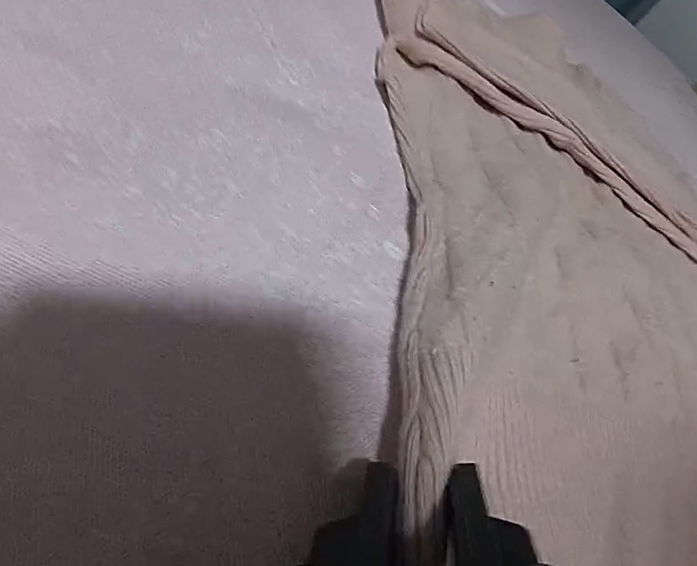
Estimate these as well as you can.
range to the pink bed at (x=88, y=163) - 0.145 m
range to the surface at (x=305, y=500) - 0.118 m
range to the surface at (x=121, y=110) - 0.163 m
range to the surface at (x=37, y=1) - 0.177 m
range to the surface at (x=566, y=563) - 0.130 m
